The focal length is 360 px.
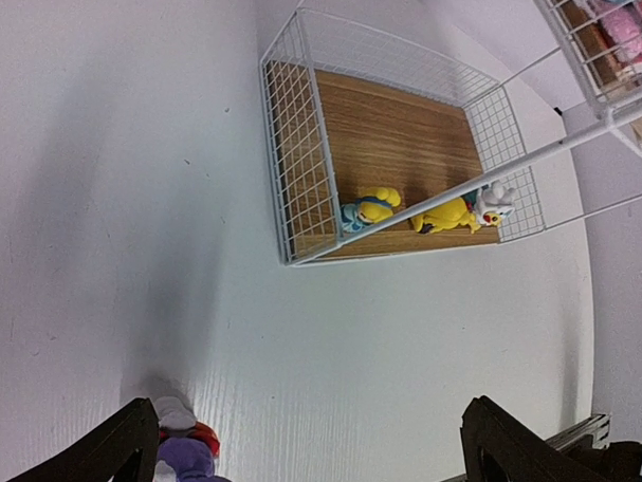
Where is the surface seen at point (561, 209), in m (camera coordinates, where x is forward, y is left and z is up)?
(0.585, -0.461, 0.059)

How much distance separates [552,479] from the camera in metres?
0.05

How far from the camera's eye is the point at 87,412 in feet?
0.61

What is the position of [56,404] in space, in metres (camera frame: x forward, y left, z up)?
(0.176, 0.174, -0.109)

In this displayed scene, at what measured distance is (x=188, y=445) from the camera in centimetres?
16.0

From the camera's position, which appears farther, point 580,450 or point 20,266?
point 580,450

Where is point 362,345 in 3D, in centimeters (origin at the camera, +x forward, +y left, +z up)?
(30.2, -3.6, -9.0)

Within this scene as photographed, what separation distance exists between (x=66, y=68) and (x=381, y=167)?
302 mm

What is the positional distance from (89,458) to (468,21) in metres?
0.76

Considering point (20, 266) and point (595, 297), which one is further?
point (595, 297)

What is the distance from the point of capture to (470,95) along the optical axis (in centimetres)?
48.8

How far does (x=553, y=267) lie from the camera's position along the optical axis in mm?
518

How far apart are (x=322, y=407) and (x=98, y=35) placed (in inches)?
14.68

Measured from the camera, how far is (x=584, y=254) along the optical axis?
616mm

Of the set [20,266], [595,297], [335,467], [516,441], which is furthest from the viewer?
[595,297]

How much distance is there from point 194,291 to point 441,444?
29.3cm

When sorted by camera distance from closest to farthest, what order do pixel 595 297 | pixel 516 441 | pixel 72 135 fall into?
pixel 516 441 → pixel 72 135 → pixel 595 297

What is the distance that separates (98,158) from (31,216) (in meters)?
0.07

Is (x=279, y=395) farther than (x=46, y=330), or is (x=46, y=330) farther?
(x=279, y=395)

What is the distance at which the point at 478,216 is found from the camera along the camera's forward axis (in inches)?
14.00

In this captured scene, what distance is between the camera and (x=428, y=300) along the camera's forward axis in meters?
0.35

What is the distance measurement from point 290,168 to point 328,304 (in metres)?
0.12

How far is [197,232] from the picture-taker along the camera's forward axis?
0.832 feet
